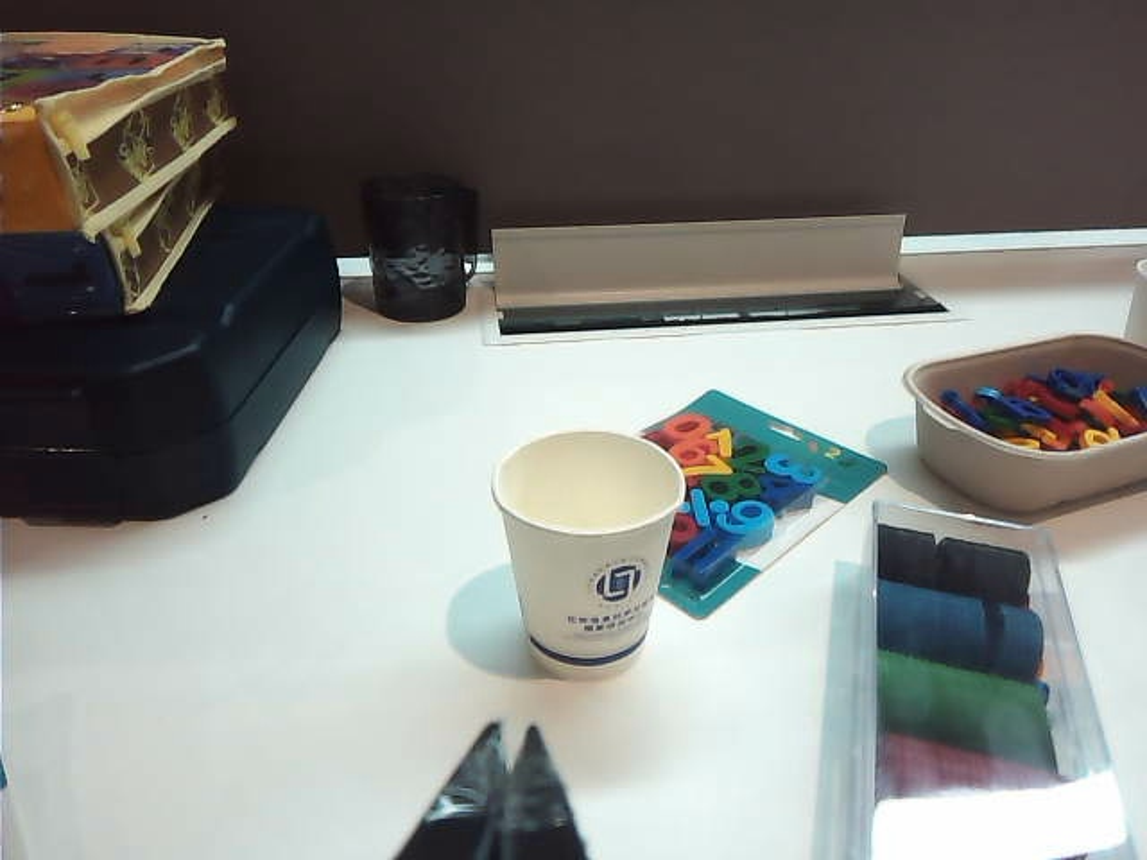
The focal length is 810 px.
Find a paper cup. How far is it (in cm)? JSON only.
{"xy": [588, 549], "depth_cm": 29.2}
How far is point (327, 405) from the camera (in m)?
0.533
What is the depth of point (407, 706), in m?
0.327
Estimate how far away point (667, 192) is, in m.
0.716
